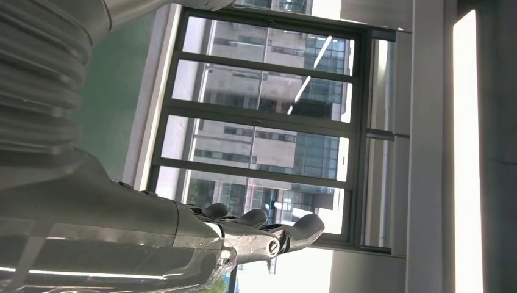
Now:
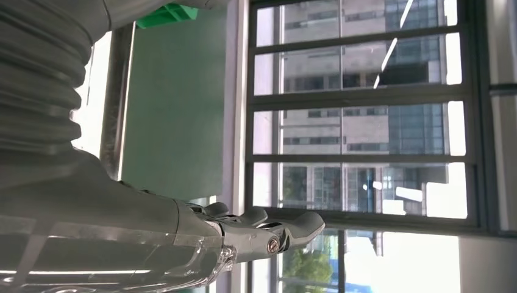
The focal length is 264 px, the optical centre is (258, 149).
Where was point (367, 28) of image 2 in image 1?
[286, 61]
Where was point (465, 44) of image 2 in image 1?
[355, 93]
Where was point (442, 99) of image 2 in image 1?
[336, 134]
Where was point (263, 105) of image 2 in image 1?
[179, 109]
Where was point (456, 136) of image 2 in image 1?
[342, 166]
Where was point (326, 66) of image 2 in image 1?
[248, 87]
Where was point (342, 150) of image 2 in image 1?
[251, 168]
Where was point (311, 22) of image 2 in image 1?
[240, 43]
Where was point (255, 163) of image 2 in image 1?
[162, 167]
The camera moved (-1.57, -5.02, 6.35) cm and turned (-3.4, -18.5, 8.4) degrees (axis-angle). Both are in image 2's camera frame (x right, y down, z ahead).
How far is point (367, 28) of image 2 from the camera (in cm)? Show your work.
Match in image 1: (286, 61)
Lens distortion: small
Corrected for the turn = (286, 61) rotated by (3.4, 18.5, -8.4) degrees = (364, 25)
Shift in x = 364 − 367 = -3 px, too small to triangulate
Depth ≈ 264.6 cm
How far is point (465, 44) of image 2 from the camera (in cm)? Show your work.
Match in image 1: (355, 93)
Lens distortion: small
Corrected for the turn = (355, 93) rotated by (3.4, 18.5, -8.4) degrees = (458, 40)
Shift in x = 458 − 465 = -7 px, too small to triangulate
Depth ≈ 238.3 cm
